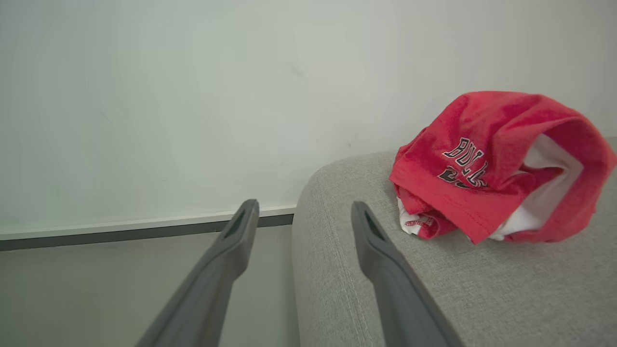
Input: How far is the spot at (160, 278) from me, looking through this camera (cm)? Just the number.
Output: 57.6
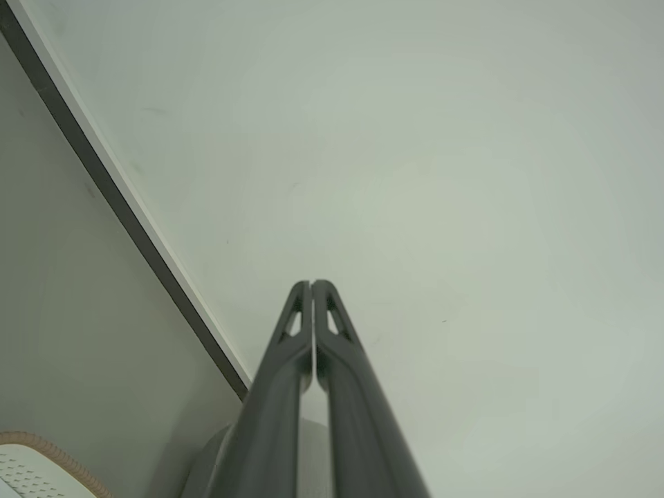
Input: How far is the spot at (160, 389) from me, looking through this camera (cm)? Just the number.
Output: 66.4
